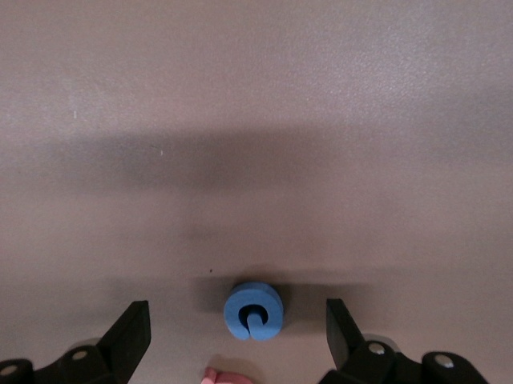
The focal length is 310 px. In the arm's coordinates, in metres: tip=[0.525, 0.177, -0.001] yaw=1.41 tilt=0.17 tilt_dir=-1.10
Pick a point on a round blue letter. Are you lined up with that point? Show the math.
Round blue letter: pixel (253, 310)
Going straight down, the gripper lands at: (237, 305)
Error right in the image ≈ 0.008 m
Error up in the image ≈ -0.001 m
Image right, in the arm's axes = (cos(yaw), sin(yaw)) = (cos(1.41), sin(1.41)) = (0.160, 0.987)
Image up, in the arm's axes = (-sin(yaw), cos(yaw)) = (-0.987, 0.160)
Move = error right × image right + error up × image up = 0.008 × (0.160, 0.987) + (-0.001) × (-0.987, 0.160) = (0.002, 0.008) m
Target = tip + move = (0.525, 0.177) + (0.002, 0.008) = (0.527, 0.185) m
Distance to move = √(0.002² + 0.008²) = 0.008 m
Lined up (within 0.02 m)? 0.008 < 0.02, so yes
